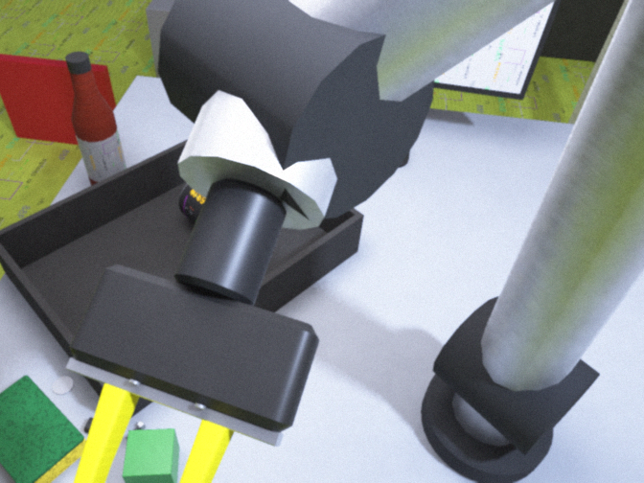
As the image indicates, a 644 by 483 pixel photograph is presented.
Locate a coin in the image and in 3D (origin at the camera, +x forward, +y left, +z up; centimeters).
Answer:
(62,385), at (64.7, 30.7, -17.1)

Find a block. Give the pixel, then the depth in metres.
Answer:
(151, 456), 0.554 metres

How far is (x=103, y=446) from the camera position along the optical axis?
0.25m

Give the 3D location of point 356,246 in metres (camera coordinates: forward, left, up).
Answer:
(0.820, -0.050, -0.008)

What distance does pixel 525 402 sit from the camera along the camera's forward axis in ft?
1.70

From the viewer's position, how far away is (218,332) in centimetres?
25.7

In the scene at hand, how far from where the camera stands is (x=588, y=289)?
1.320 feet

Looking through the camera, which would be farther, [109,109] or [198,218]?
[109,109]

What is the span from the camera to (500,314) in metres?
0.49

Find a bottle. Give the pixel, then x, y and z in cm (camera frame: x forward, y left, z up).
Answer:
(94, 123), at (76.7, 31.9, 16.6)

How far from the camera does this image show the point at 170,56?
302 millimetres

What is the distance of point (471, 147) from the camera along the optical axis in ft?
3.38

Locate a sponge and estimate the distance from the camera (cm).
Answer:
[28, 433], 57.6 cm

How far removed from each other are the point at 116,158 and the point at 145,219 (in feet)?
0.33

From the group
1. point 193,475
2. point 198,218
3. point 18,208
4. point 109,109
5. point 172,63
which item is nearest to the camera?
point 193,475

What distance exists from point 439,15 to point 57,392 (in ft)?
1.98

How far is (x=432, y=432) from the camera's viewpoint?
2.032 ft

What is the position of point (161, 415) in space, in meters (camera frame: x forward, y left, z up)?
(0.634, 0.185, -0.200)

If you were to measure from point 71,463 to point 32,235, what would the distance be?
12.57 inches

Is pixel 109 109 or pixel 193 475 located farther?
pixel 109 109

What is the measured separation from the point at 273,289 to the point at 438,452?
26.7 centimetres
